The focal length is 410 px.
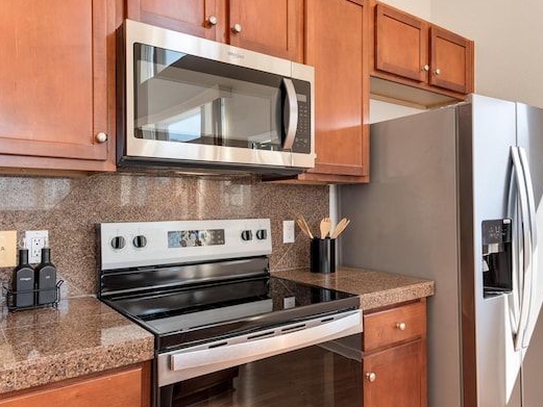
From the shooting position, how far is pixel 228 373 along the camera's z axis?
46.3 inches

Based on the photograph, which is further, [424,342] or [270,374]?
[424,342]

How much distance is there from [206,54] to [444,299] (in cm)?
137

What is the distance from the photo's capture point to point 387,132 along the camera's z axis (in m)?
1.99

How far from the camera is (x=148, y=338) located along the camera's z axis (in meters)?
1.04

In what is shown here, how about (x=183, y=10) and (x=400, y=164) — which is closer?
(x=183, y=10)

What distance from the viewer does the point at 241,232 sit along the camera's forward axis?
186 centimetres

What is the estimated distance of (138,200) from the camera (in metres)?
1.66

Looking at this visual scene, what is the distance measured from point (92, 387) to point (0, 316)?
0.49 metres

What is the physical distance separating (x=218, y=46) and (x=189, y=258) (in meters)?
0.85

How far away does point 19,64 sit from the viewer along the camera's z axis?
1.16 meters

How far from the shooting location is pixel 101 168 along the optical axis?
1300 millimetres

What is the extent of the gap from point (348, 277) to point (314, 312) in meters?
0.56

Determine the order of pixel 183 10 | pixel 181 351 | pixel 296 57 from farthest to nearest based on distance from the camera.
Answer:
pixel 296 57 → pixel 183 10 → pixel 181 351

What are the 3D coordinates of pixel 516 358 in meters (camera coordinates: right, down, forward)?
(1.07, 0.68, 1.77)

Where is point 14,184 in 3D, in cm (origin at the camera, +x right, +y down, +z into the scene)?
(-90, -7, 141)

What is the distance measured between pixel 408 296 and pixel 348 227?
61 cm

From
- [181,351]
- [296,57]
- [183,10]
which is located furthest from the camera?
[296,57]

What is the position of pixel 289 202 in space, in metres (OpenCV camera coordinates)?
(0.09, -0.01, 2.12)

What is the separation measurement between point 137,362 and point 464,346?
1301mm

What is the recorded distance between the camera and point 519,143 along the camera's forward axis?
1.82 meters

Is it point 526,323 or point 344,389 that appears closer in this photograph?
point 344,389

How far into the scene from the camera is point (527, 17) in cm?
228
